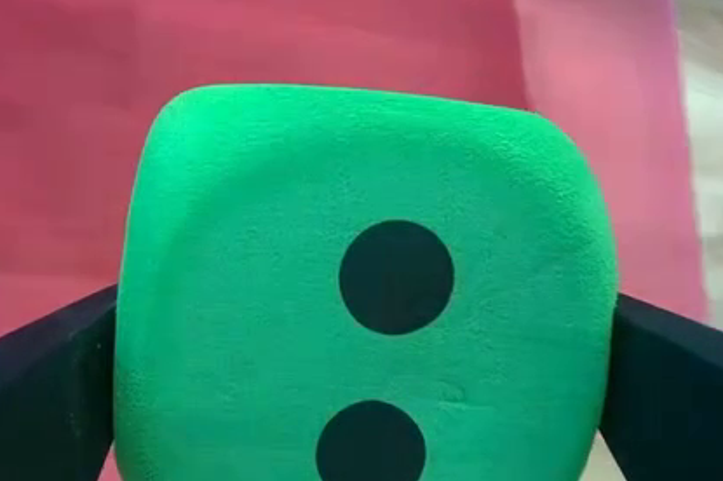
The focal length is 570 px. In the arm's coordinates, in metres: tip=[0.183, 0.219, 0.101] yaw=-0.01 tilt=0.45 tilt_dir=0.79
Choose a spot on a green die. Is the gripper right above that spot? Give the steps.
Green die: pixel (363, 344)
Where the gripper would land: (354, 298)
Error right in the picture ~ -0.010 m
Error up in the picture ~ 0.000 m
Picture right, in the arm's axes = (cos(yaw), sin(yaw)) = (cos(-0.01), sin(-0.01)) = (1.000, -0.010)
Picture up, in the arm's axes = (-sin(yaw), cos(yaw)) = (0.010, 1.000)
Move = error right * picture right + error up * picture up = -0.010 * (1.000, -0.010) + 0.000 * (0.010, 1.000) = (-0.010, 0.000) m
Target = tip + move = (0.183, 0.219) + (-0.010, 0.000) = (0.173, 0.219) m
Distance to move = sqrt((-0.010)**2 + 0.000**2) = 0.010 m
Lined up (within 0.02 m)? 0.010 < 0.02, so yes
